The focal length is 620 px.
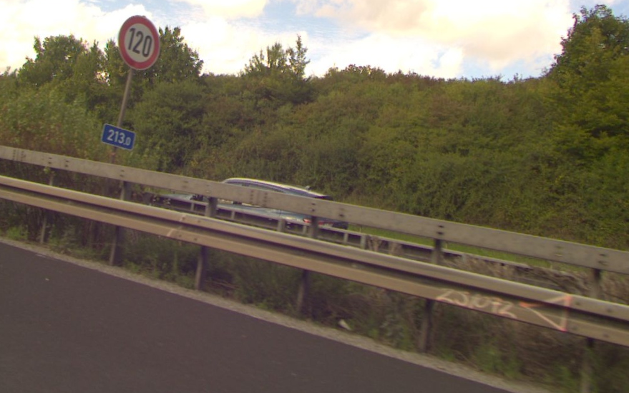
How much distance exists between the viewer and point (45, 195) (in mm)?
7956

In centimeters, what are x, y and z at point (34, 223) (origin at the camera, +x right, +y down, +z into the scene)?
(-437, 41, 919)

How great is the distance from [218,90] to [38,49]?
97.8ft

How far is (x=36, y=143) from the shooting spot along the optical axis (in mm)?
8642

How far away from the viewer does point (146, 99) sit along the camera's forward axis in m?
44.0

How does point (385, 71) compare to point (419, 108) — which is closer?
point (419, 108)

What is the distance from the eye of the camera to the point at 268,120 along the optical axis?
141 ft

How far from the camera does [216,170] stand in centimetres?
3939

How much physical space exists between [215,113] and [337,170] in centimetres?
1194

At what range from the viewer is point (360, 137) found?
122 feet

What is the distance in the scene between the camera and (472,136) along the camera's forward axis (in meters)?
34.3

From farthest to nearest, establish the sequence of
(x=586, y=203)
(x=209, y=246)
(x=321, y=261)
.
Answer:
(x=586, y=203) → (x=209, y=246) → (x=321, y=261)

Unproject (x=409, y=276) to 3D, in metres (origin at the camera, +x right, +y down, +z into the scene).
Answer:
(0.86, 0.72, 6.03)

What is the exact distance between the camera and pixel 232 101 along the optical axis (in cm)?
4354

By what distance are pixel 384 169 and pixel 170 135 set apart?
15857 millimetres

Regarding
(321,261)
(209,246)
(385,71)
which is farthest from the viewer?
(385,71)

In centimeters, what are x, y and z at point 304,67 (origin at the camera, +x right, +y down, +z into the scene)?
(-75, -913, 4507)

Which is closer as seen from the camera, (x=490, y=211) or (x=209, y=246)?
(x=209, y=246)

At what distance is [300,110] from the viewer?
139 ft

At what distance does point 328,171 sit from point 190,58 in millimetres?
17393

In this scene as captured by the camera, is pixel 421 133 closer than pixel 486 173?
No

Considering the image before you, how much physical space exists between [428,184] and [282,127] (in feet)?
37.7

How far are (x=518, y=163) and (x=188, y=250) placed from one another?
27419 millimetres
